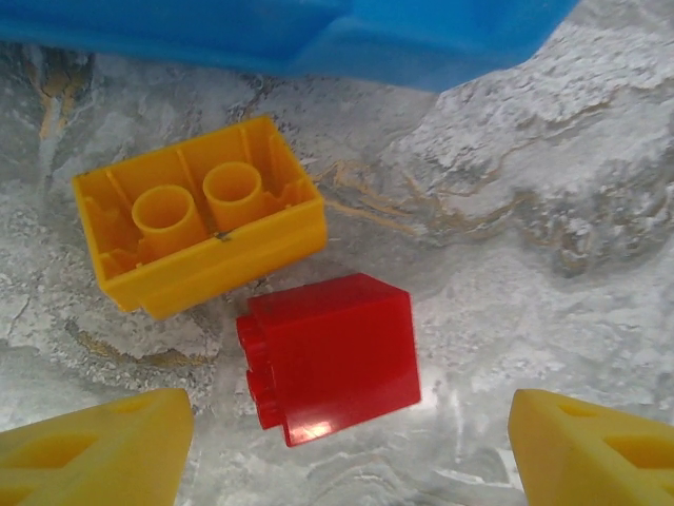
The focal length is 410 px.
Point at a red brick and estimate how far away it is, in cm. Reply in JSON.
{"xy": [332, 359], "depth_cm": 10.2}
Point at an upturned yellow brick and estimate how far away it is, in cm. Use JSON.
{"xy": [201, 226], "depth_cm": 9.6}
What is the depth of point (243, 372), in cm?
12.6
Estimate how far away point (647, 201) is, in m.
0.18
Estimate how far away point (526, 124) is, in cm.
15.3
